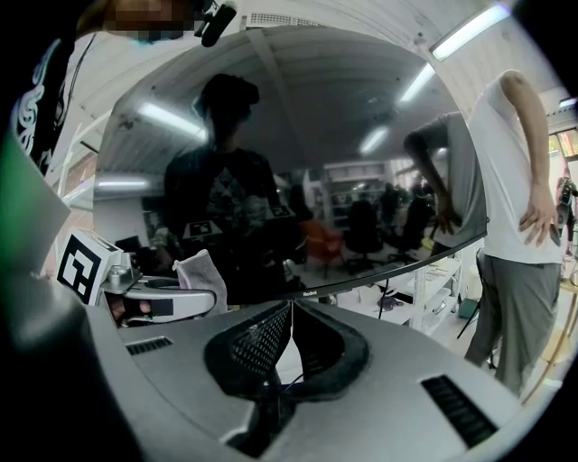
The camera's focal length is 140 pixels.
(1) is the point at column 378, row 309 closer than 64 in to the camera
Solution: Yes.
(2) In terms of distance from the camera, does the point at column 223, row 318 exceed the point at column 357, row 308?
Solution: No.
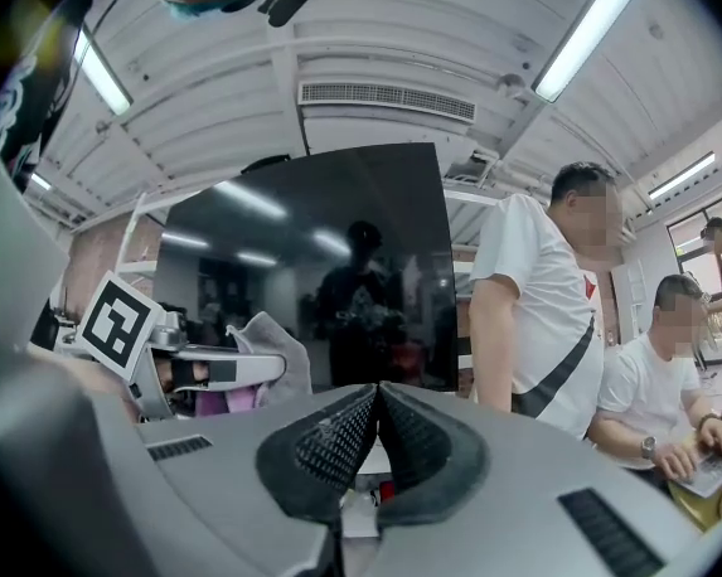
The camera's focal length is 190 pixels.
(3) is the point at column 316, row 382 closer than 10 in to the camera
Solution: No.
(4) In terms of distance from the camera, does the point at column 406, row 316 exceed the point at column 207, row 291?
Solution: No.
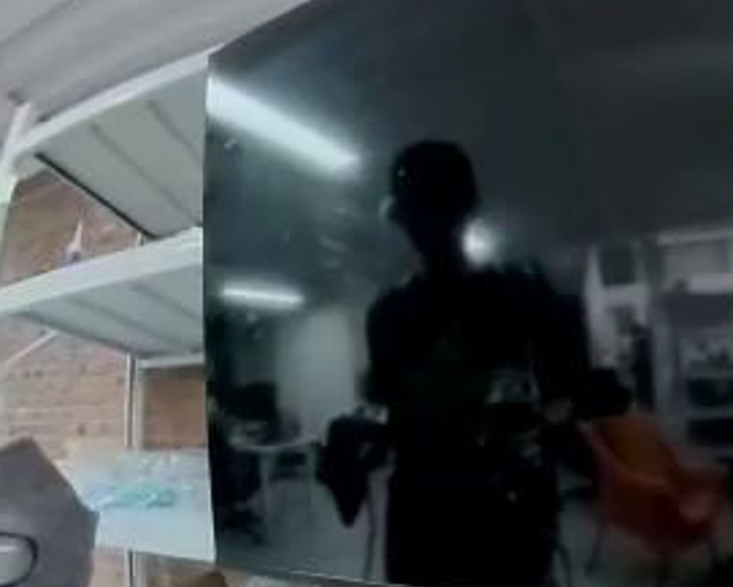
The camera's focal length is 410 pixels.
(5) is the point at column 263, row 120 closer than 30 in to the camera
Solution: Yes.
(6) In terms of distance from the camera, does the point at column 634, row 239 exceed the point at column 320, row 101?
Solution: No.
